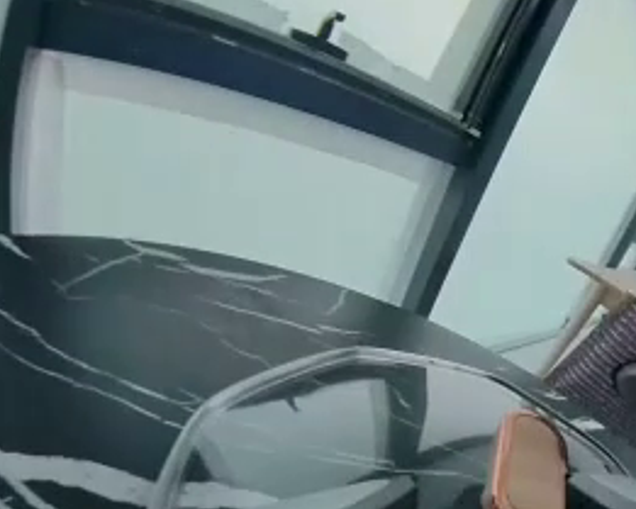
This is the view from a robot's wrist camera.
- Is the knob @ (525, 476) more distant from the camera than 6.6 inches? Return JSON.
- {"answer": false}
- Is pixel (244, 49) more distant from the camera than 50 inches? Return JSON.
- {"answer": false}
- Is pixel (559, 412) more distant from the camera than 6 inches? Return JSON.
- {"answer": true}
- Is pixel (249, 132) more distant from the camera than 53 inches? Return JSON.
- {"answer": false}
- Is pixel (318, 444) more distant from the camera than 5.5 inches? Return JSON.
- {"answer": true}
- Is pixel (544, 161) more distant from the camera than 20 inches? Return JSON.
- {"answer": true}
